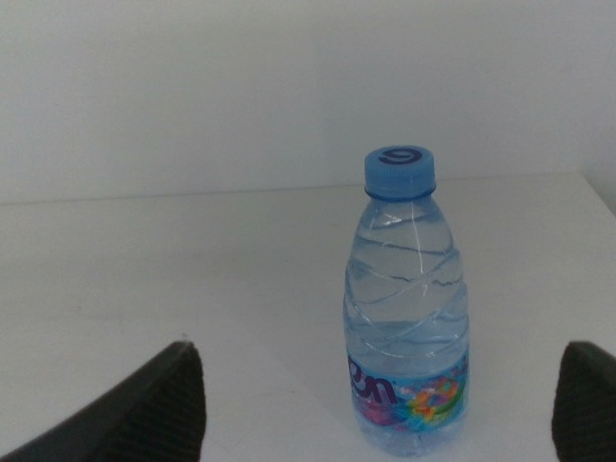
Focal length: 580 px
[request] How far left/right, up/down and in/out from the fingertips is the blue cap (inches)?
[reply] Right: 0.5 in; up: 0.4 in; forward: 5.6 in
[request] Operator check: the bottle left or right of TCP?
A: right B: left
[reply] A: right
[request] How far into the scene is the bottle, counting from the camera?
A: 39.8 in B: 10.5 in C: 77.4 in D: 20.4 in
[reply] B: 10.5 in
